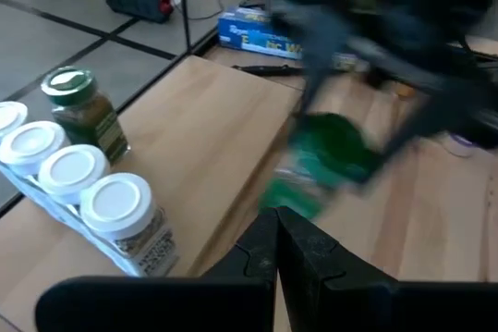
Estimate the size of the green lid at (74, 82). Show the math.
True size ≈ 4.2 cm
Edges: (47, 96), (91, 75)
Size in the image = sqrt((91 - 47)^2 + (96 - 75)^2) = 49 px
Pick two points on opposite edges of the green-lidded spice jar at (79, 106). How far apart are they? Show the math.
True size ≈ 10.5 cm
Edges: (56, 70), (115, 161)
Size in the image = sqrt((115 - 56)^2 + (161 - 70)^2) = 108 px
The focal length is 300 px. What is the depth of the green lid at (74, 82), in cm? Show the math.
Depth = focal length * true size / size in the image = 300 * 4.2 / 49 = 25.7 cm
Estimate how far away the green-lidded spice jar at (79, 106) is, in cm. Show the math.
Depth = focal length * true size / size in the image = 300 * 10.5 / 108 = 29.2 cm
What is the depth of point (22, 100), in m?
1.681
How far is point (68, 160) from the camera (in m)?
0.210
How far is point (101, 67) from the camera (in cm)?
188.6
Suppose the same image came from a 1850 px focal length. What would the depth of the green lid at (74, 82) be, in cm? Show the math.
Depth = focal length * true size / size in the image = 1850 * 4.2 / 49 = 158.6 cm
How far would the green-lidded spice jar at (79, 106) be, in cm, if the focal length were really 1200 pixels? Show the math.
Depth = focal length * true size / size in the image = 1200 * 10.5 / 108 = 116.7 cm
